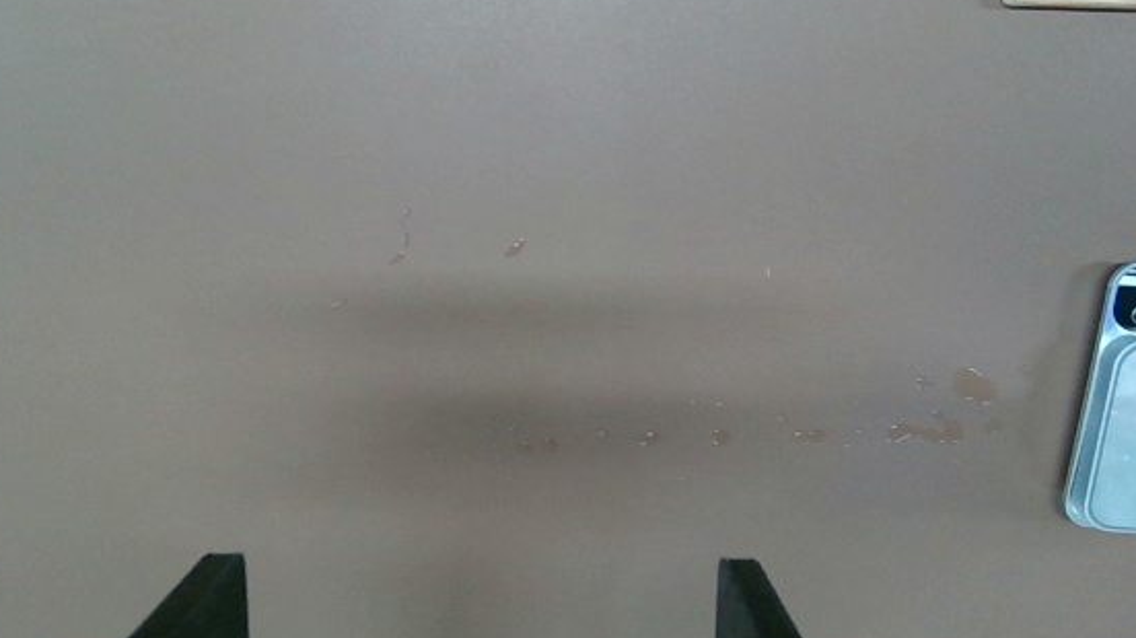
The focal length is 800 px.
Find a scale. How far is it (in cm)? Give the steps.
Location: (1126, 486)
Endpoints: (1125, 266), (1125, 532)
Size in pixels = 532 - 266 = 266 px
Actual size: about 19.7 cm
Depth = focal length * actual size / size in pixels = 800 * 19.7 / 266 = 59.2 cm
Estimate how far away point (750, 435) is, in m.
0.608
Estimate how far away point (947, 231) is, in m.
0.572
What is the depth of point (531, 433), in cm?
61.2
